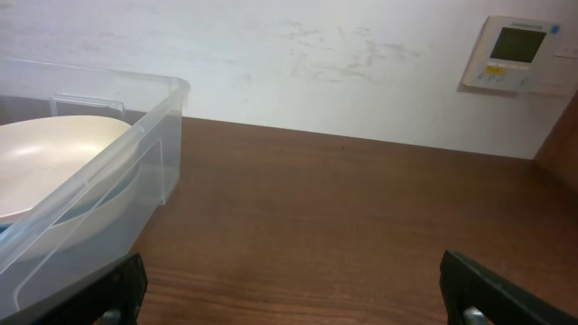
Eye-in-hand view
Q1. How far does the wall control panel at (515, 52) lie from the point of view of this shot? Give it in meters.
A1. 0.515 m

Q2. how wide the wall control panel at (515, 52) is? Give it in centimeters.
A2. 13.6 cm

